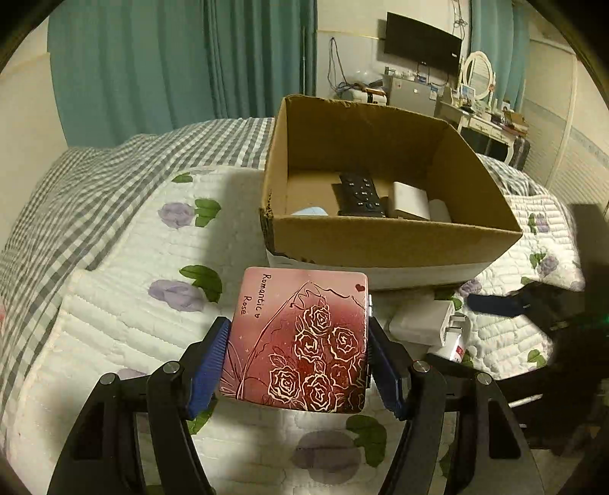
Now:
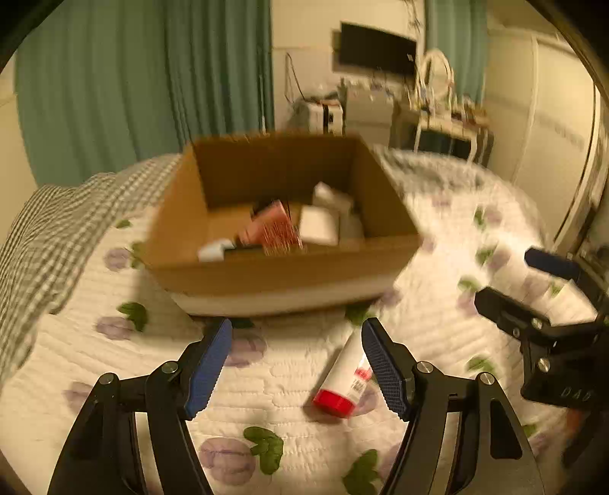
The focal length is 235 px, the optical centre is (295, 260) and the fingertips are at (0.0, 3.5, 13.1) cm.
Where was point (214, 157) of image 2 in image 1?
[306, 115]
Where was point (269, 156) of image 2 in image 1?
[359, 123]
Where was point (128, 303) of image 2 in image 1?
[193, 266]
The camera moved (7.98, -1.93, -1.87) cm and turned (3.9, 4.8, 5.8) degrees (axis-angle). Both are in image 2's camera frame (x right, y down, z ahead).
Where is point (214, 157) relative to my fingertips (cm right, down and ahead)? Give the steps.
Same point in image 1: (306, 115)
Lens distortion: too large to triangulate
Depth by eye ≈ 26.4 cm
Right of the camera ≈ -10.3 cm
Down from the camera ≈ -13.0 cm
From the fingertips = (right, down, depth) - fingertips = (-10.3, -13.0, 26.4) - (0.0, 3.5, 13.1) = (-10.3, -16.5, 13.3) cm
Between the fingers? no
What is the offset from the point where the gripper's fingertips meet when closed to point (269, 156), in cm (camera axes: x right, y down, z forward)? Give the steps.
Same point in image 1: (359, 123)
Lens distortion: too large to triangulate
Depth by eye ≈ 28.0 cm
Right of the camera ≈ -3.4 cm
Down from the camera ≈ -13.4 cm
From the fingertips = (right, down, depth) - fingertips = (-3.4, -13.4, 28.0) - (0.0, 3.5, 13.1) = (-3.4, -16.9, 14.9) cm
Between the fingers? no
